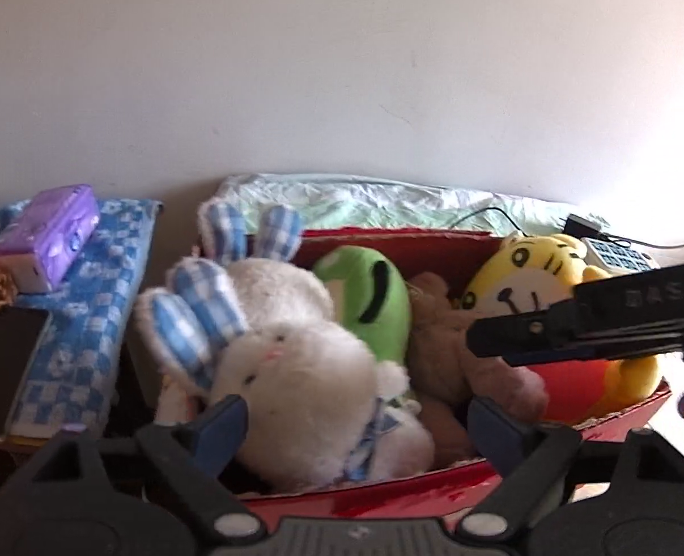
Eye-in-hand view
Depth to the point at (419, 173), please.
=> 27.9 inches.
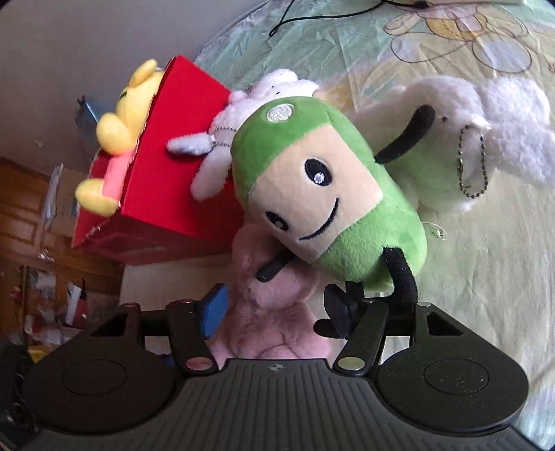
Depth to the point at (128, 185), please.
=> 7.0 inches.
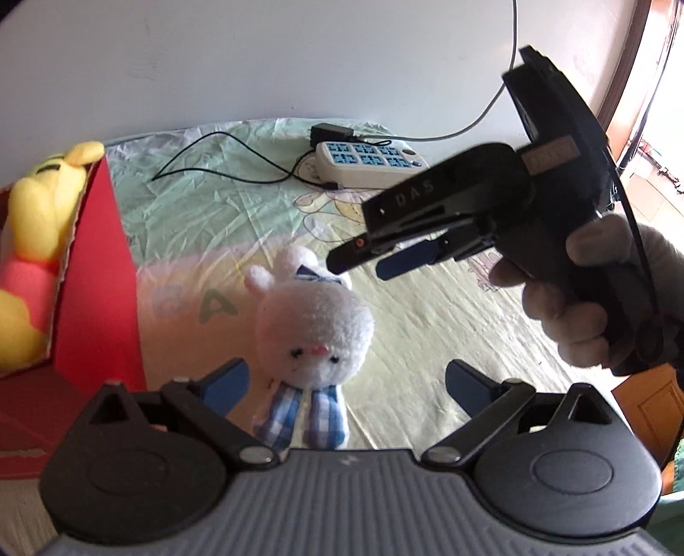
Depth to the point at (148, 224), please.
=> 12.2 inches.
